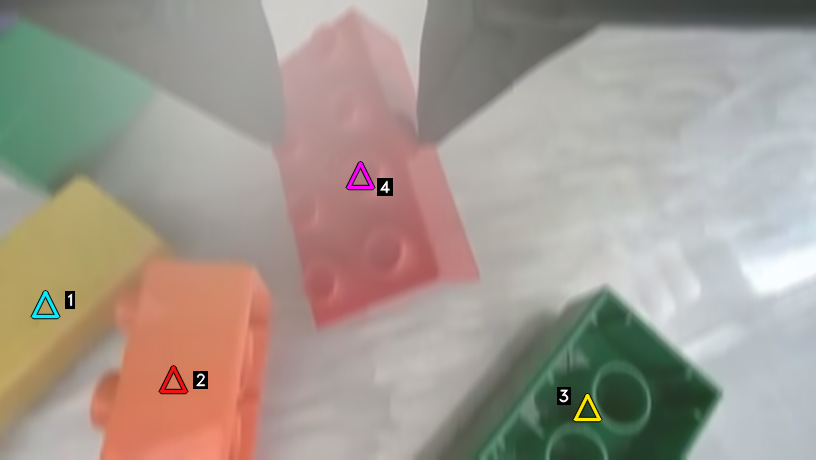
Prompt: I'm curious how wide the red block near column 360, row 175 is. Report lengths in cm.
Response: 3.0cm.

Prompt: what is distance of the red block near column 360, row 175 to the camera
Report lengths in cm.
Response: 9.7cm.

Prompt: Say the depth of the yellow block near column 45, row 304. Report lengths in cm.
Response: 9.3cm.

